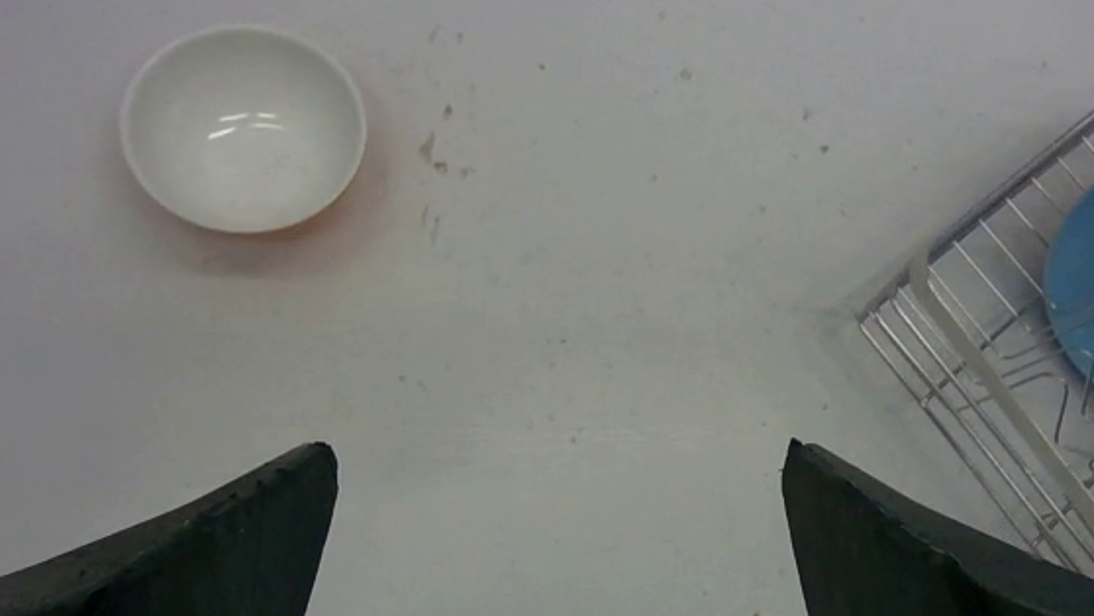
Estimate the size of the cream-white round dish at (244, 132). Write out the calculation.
True span ~ 11.5 cm
Opposite edges: (120, 129), (365, 129)
Span in the image = 365 - 120 = 245 px
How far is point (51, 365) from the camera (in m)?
0.384
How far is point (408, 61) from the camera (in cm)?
46.8
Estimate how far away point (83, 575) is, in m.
0.084
